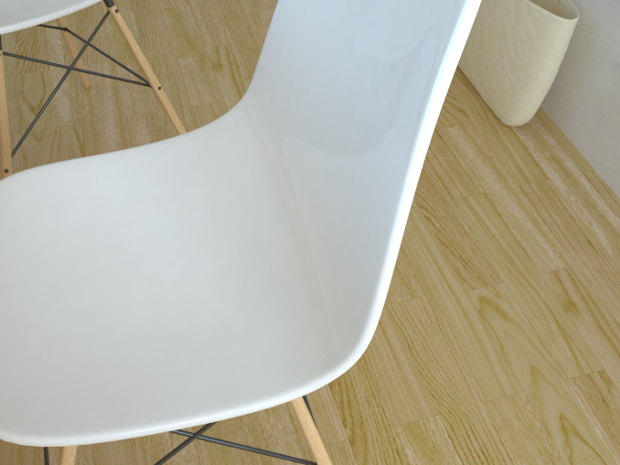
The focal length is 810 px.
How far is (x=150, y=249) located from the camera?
37.3 inches

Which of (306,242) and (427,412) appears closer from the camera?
(306,242)

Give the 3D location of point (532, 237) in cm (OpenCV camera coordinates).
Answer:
(44, 1, 159)

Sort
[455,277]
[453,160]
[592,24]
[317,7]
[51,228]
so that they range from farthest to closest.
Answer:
[453,160], [592,24], [455,277], [51,228], [317,7]

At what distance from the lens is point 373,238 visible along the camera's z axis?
0.74m

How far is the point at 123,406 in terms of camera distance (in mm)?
778

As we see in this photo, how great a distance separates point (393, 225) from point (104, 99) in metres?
1.36

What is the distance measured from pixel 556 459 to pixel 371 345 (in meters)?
0.34

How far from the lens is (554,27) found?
158 centimetres

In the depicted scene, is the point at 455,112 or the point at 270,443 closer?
the point at 270,443

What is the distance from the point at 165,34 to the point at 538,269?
3.73 ft

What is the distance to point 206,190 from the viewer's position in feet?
3.28

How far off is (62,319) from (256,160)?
0.98ft

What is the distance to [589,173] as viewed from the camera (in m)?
1.73

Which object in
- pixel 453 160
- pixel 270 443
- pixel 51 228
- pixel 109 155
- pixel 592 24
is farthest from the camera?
pixel 453 160

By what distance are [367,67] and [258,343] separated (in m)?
0.30

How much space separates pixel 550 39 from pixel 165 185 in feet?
3.12

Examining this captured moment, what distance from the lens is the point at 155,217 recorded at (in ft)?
3.21

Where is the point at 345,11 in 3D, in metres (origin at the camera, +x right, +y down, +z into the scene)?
(0.04, -0.23, 0.82)

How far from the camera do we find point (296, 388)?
77 centimetres

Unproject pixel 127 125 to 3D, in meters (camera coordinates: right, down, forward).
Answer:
(-0.41, -0.24, 1.82)

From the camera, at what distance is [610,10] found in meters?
1.56

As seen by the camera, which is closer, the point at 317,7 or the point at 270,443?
the point at 317,7
